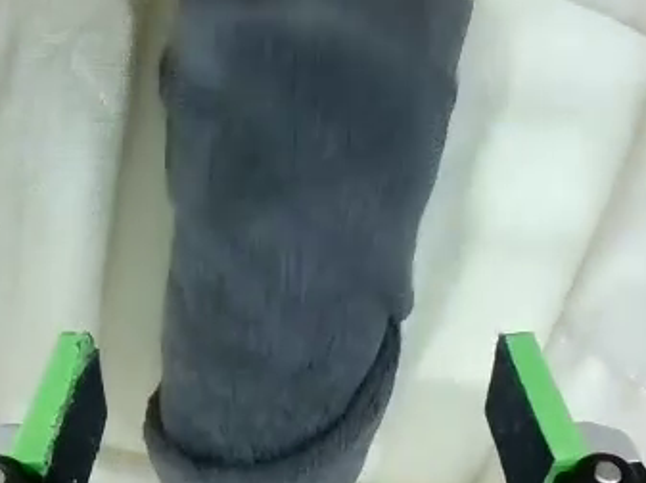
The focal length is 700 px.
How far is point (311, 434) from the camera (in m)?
0.195
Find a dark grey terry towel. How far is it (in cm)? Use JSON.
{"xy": [309, 64], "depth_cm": 15.3}
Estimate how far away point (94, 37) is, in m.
0.186
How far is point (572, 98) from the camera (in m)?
0.233
